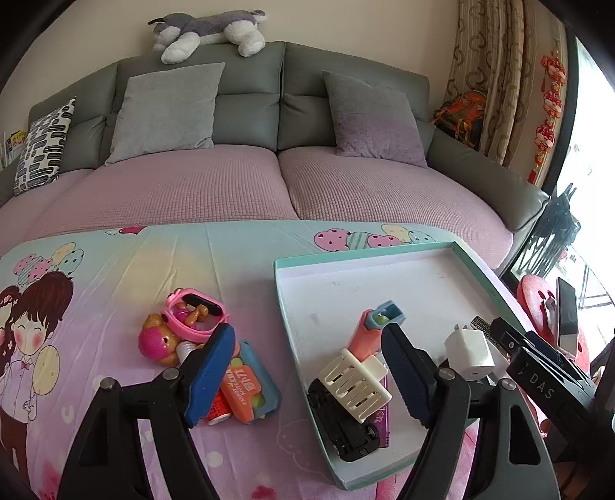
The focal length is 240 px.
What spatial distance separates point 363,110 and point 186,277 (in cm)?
80.8

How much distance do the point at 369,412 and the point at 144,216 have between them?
455 mm

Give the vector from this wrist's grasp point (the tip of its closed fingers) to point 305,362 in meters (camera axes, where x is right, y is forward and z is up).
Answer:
(0.000, 0.071, -0.053)

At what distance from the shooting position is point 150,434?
0.413 ft

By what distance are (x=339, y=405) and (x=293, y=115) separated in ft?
3.063

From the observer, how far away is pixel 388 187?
54.7 cm

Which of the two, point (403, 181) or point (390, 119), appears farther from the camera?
point (390, 119)

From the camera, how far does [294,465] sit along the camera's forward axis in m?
0.132

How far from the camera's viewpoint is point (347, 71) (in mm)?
752

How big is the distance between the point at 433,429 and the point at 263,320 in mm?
200

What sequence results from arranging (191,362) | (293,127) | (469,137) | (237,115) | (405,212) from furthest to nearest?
(469,137) > (293,127) > (237,115) > (405,212) > (191,362)

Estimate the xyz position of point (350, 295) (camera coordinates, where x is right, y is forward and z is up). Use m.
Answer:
(0.051, 0.267, -0.035)

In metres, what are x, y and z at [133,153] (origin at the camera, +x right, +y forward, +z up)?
(-0.562, 0.553, 0.363)

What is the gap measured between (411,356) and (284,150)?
3.029 ft

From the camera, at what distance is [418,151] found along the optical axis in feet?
2.599

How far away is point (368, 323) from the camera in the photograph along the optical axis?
0.161 m

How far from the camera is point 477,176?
74.1 centimetres

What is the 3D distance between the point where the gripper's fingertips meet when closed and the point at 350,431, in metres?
0.090

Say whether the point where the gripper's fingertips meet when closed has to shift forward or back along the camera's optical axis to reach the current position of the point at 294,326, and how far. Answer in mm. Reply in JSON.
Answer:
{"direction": "forward", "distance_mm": 99}

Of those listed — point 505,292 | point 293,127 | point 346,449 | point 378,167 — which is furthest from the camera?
point 293,127

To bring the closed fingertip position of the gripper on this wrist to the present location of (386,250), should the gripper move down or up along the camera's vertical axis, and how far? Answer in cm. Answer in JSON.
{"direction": "up", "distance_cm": 5.3}

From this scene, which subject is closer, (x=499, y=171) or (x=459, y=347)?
(x=459, y=347)

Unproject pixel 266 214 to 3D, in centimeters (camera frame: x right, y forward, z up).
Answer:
(-7.5, 42.7, 9.3)

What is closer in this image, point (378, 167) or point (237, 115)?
point (378, 167)

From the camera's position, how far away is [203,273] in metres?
0.264

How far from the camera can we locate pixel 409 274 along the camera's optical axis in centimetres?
30.3

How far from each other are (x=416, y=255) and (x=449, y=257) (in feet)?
0.248
